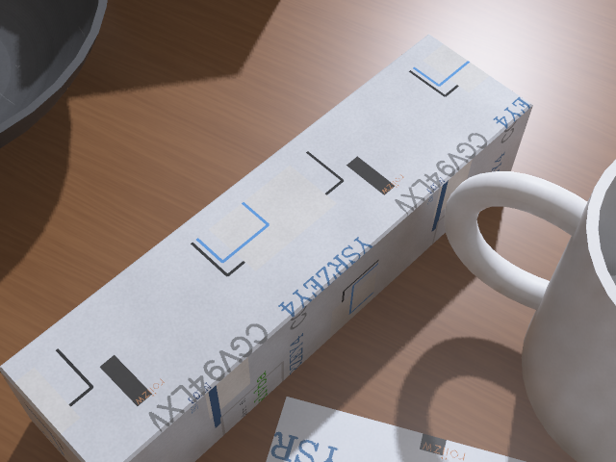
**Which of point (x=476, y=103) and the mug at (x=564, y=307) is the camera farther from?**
point (x=476, y=103)

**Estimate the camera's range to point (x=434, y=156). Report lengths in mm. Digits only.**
291

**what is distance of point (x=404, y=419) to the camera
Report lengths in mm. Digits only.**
285

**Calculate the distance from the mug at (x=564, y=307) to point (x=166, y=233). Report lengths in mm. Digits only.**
140

